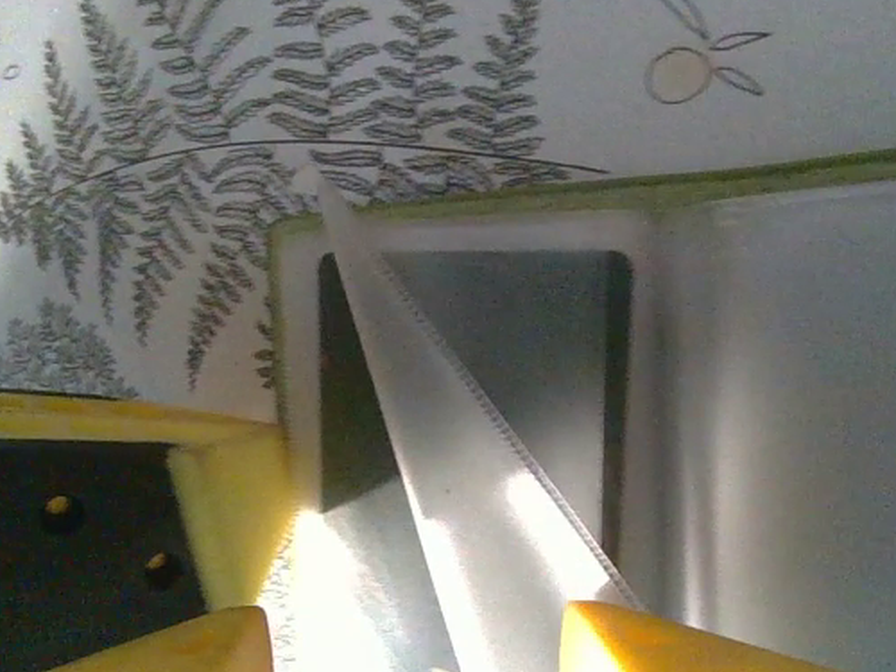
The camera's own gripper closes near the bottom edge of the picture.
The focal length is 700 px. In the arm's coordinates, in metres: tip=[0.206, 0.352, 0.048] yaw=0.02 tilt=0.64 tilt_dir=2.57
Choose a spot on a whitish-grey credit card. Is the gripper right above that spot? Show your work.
Whitish-grey credit card: pixel (457, 465)
Going straight down, the gripper lands at: (497, 575)
Gap right in the image ≈ -0.008 m
Gap up in the image ≈ 0.018 m
Image right, in the arm's axes = (cos(yaw), sin(yaw)) = (cos(0.02), sin(0.02)) = (1.000, 0.020)
Image up, in the arm's axes = (-sin(yaw), cos(yaw)) = (-0.020, 1.000)
Move = gap right * image right + gap up * image up = -0.008 * (1.000, 0.020) + 0.018 * (-0.020, 1.000) = (-0.008, 0.018) m
New position = tip + move = (0.206, 0.352) + (-0.008, 0.018) = (0.198, 0.370) m
Length of the move = sqrt((-0.008)^2 + 0.018^2) = 0.01970 m
Lined up (within 0.02 m)? 0.01970 < 0.02, so yes
